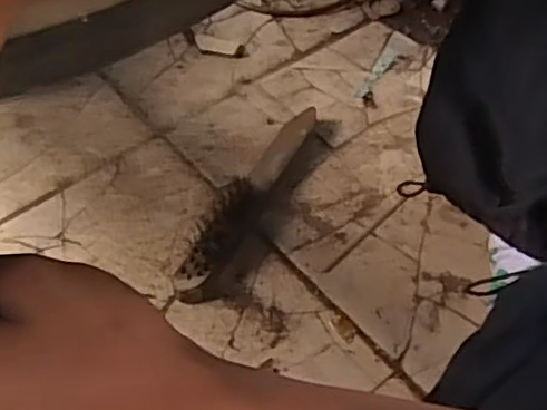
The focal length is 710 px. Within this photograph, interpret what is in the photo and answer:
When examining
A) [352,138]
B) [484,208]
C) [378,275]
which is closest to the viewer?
[484,208]

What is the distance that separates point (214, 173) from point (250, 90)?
0.118 meters

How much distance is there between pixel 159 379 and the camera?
0.752 feet

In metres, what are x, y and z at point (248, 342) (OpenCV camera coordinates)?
(-0.020, 0.110, 0.570)

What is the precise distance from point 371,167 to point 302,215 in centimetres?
8.6

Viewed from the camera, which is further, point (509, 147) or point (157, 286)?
point (157, 286)

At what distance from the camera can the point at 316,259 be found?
61.4 centimetres

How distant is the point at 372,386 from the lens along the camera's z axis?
1.773 feet

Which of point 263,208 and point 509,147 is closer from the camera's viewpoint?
point 509,147

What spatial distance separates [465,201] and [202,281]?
220 mm

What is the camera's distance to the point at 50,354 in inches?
8.64

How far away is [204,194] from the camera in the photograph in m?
0.674

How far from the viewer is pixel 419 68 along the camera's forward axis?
0.768 meters

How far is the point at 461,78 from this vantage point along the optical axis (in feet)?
1.797

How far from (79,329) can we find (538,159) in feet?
1.223

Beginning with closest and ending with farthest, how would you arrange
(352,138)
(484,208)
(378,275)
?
(484,208) → (378,275) → (352,138)

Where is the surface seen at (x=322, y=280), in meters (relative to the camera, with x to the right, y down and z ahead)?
(0.041, 0.063, 0.600)

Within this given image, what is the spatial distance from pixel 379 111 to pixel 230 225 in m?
0.213

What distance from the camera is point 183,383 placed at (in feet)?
0.761

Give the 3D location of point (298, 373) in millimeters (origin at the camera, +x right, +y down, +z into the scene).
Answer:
(19, 131, 551)

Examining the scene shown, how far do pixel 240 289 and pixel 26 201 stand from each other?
9.23 inches

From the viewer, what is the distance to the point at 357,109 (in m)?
0.727

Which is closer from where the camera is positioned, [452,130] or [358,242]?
[452,130]
